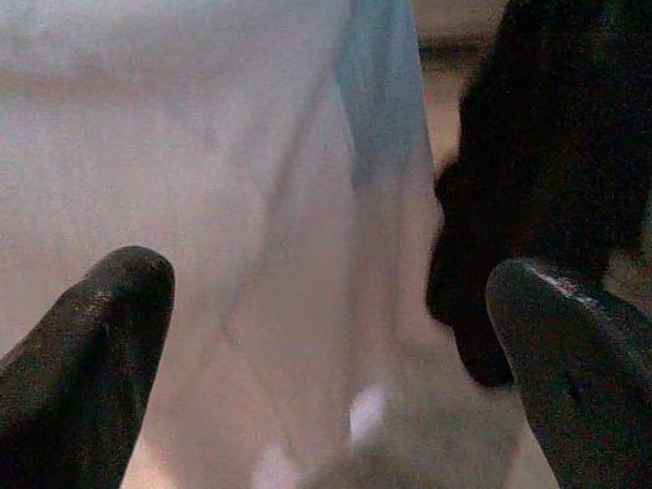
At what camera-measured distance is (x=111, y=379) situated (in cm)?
7.1

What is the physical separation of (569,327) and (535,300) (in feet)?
0.036

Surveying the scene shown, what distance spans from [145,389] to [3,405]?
3.5cm

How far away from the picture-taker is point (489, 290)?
107 mm

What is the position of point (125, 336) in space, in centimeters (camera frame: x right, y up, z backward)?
(-3.0, -1.4, -7.3)

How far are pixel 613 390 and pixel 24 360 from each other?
76mm

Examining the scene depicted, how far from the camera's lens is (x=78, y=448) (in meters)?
0.063

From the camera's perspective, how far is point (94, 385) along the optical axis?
65 millimetres

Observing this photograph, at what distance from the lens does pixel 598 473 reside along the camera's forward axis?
0.230 ft

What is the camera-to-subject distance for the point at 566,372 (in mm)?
77

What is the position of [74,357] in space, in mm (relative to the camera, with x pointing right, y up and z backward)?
(-31, -14, -61)

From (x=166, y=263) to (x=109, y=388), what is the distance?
3.4 centimetres

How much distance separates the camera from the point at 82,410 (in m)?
0.063

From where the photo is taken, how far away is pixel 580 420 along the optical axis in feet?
0.241

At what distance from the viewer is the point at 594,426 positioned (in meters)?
0.071

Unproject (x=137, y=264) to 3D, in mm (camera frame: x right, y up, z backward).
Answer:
(-33, -3, -85)

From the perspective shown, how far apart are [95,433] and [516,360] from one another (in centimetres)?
7.3
